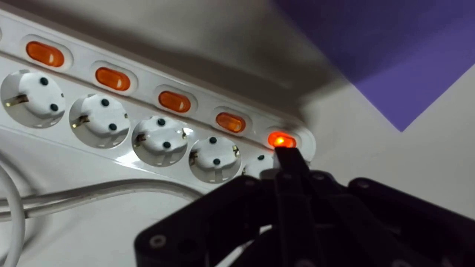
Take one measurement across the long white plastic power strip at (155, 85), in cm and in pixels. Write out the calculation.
True span ≈ 2.4 cm
Edge pixels: (149, 103), (160, 71)
Span in pixels = √((160 - 149)² + (103 - 71)²) = 34 px
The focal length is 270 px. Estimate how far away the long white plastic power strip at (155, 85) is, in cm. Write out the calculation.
Depth = focal length · true span / span in pixels = 270 · 2.4 / 34 = 19.1 cm
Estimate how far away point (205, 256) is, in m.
0.089
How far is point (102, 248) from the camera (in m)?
0.266
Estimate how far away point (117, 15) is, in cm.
19.6
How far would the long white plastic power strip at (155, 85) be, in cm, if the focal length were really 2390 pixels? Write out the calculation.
Depth = focal length · true span / span in pixels = 2390 · 2.4 / 34 = 168.7 cm
